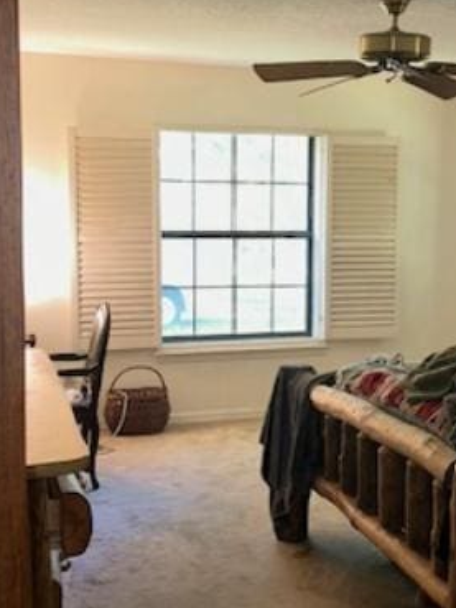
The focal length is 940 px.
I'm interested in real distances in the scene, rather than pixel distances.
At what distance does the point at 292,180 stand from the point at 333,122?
0.50 metres

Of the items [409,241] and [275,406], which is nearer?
[275,406]

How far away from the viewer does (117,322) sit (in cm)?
626

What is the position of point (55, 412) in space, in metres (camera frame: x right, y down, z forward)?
(-0.54, 0.34, 3.04)

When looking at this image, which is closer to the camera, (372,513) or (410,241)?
(372,513)

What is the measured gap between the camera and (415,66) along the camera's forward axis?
3.89m

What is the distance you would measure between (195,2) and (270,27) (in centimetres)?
66

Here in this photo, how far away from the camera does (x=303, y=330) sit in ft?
22.3

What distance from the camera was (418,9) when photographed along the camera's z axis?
4.12 meters

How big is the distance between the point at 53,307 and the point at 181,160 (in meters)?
1.31

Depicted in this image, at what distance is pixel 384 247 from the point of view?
6.65m

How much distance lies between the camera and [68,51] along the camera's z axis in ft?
19.5

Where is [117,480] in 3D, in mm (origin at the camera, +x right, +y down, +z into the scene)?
(-603, 976, 5308)

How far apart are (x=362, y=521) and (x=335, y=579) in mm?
415

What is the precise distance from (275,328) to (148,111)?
1770mm

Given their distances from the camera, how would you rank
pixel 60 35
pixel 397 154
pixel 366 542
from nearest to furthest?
1. pixel 366 542
2. pixel 60 35
3. pixel 397 154

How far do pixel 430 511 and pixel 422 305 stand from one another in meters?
3.77

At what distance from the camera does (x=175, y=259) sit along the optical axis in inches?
256

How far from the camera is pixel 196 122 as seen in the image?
6.28 m

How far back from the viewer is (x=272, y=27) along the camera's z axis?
4.71 m

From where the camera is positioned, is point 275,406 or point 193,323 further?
point 193,323

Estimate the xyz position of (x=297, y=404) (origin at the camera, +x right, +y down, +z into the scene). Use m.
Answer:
(0.32, 0.46, 4.26)

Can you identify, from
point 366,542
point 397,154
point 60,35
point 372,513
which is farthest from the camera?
point 397,154
